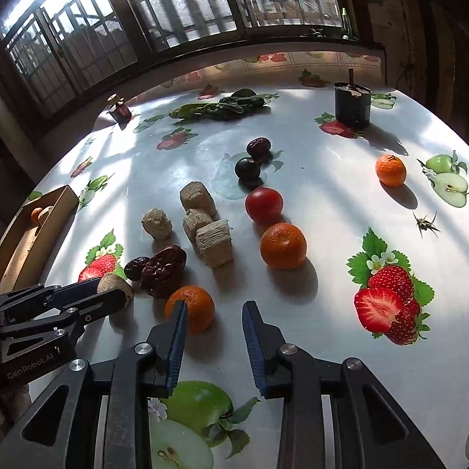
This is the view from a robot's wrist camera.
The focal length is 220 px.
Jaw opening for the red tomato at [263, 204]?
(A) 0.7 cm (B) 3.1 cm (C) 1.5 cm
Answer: B
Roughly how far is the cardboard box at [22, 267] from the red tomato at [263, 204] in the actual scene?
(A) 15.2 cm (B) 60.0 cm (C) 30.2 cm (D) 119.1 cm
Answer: C
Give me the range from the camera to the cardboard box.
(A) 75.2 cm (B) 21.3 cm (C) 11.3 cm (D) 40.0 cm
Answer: B
